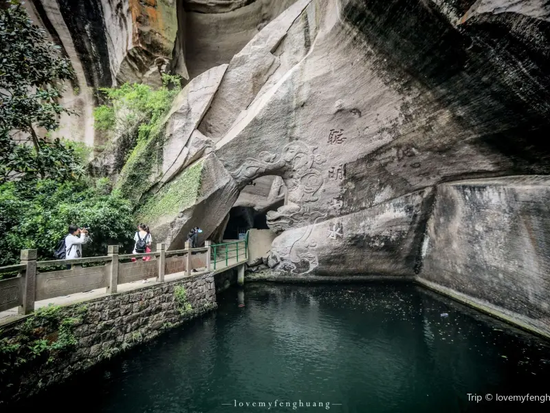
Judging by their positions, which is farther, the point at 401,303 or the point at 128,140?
the point at 128,140

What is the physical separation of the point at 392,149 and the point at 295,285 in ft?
19.5

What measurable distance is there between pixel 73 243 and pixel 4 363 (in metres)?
2.78

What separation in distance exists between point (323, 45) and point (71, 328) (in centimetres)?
938

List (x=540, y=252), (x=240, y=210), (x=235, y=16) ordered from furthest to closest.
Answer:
(x=240, y=210) > (x=235, y=16) > (x=540, y=252)

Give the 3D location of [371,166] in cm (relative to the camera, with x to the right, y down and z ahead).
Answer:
(331, -135, 1018)

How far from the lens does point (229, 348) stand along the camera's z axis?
596cm

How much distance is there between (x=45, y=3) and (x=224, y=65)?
666 centimetres

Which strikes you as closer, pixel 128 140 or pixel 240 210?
pixel 128 140

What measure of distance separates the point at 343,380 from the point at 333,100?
311 inches

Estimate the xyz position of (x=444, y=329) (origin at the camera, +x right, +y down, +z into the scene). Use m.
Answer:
(4.02, 2.91, 7.05)

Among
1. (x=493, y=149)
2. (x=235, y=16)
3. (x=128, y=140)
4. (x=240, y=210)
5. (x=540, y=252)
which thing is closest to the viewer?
(x=540, y=252)

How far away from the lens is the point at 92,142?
485 inches

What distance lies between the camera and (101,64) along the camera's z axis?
490 inches

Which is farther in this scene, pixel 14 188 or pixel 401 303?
pixel 401 303

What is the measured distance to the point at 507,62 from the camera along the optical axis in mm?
5696

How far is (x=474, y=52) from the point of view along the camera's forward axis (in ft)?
19.9

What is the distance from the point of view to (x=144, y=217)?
9.72 meters

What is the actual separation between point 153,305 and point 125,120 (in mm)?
8112

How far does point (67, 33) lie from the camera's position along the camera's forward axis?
11.4 m

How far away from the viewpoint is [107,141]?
11.9 meters

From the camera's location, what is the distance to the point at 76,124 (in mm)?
12464

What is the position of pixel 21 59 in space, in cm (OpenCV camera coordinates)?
(-466, -270, 551)
